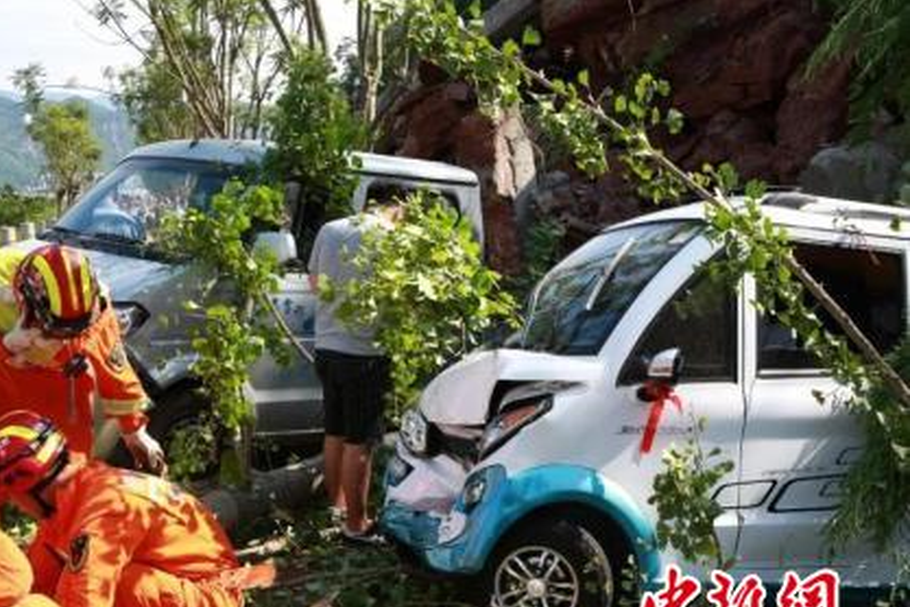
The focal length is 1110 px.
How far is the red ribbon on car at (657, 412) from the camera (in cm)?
416.4
